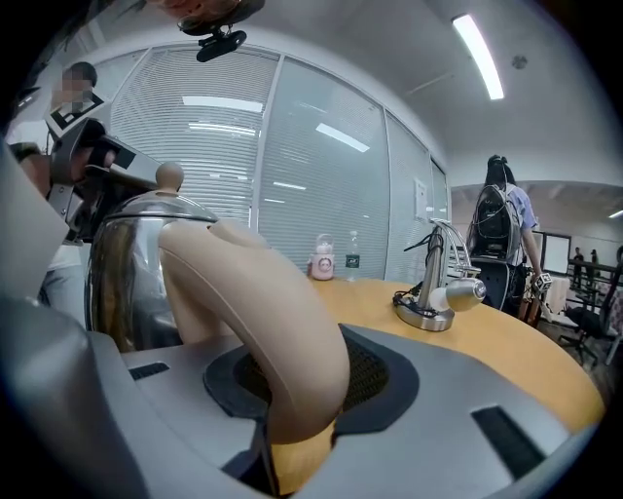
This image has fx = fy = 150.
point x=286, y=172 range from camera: 0.744 metres
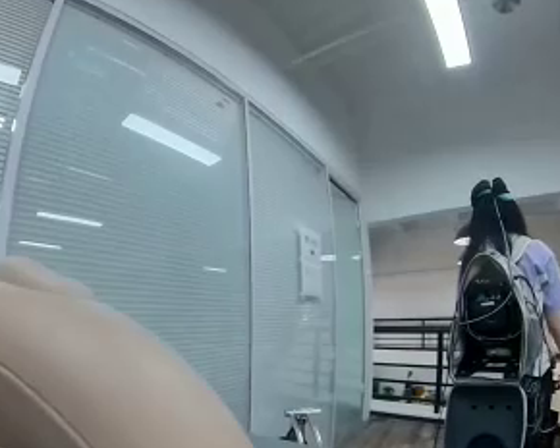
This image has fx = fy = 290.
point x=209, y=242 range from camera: 1.198 metres
